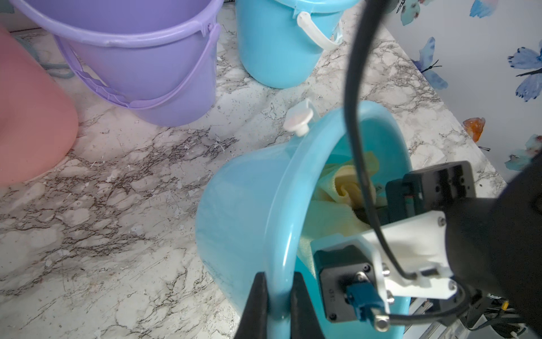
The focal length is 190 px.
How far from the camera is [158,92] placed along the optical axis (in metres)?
0.239

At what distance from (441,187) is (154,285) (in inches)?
13.30

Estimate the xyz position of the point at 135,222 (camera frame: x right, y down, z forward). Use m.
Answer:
(-0.203, 0.068, 0.278)

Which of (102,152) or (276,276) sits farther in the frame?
(102,152)

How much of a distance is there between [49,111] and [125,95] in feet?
0.309

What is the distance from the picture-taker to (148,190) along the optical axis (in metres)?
0.295

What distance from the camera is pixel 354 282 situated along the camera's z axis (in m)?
0.106

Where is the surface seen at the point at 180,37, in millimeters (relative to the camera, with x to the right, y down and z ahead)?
(-91, -123, 185)

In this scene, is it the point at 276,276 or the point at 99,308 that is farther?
the point at 99,308

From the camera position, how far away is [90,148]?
0.296m

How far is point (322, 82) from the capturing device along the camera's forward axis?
438 mm

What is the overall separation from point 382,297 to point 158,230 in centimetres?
29.0

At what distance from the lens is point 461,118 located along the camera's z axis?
0.537m

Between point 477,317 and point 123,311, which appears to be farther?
point 477,317

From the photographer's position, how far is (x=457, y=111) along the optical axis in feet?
1.765

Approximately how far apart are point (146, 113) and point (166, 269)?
0.215 m

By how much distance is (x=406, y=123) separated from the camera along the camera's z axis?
17.82 inches
